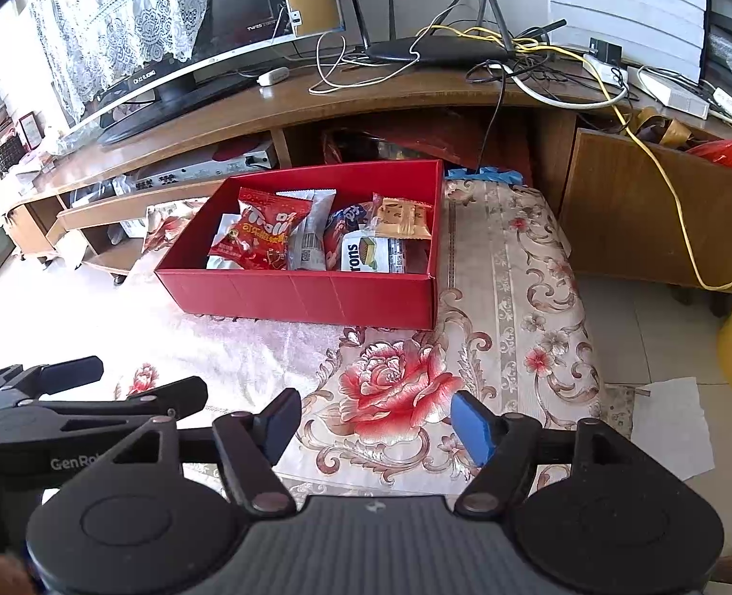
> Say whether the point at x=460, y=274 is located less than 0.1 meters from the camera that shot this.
No.
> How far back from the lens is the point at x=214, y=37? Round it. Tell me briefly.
Around 0.50 meters.
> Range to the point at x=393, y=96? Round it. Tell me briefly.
That's 0.38 meters.
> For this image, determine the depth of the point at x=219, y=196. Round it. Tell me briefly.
0.42 meters, roughly.
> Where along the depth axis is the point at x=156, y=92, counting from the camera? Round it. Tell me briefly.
Its depth is about 0.73 meters.
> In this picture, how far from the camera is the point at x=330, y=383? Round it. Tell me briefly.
Roughly 0.29 meters from the viewpoint.
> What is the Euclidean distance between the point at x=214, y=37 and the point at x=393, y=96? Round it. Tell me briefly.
Straight line: 0.42 meters.
